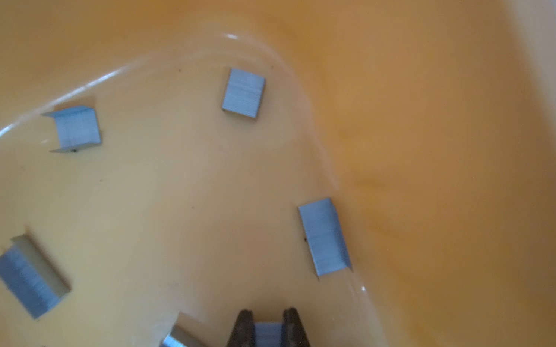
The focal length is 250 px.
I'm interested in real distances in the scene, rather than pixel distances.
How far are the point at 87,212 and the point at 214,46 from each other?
7.4 centimetres

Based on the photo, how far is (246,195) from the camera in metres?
0.091

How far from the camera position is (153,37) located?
8.7cm

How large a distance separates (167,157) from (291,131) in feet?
0.151

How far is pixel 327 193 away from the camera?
0.300ft

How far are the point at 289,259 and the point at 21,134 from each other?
108mm

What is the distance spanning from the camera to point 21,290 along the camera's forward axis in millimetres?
85

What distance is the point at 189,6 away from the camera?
0.280 feet

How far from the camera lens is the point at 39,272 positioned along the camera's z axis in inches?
3.37

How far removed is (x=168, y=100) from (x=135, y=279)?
0.064 metres

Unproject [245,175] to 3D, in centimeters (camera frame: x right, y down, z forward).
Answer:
(-1.2, 0.1, 9.1)

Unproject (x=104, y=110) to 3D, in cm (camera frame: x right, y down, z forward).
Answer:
(-6.3, -2.2, 8.8)

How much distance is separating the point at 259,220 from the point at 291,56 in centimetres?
5.5

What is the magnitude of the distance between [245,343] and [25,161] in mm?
99

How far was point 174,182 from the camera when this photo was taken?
0.090m

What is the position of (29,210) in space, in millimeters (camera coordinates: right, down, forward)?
(-92, 13, 87)

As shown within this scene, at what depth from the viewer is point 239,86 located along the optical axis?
8.7 cm

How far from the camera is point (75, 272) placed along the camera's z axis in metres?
0.089
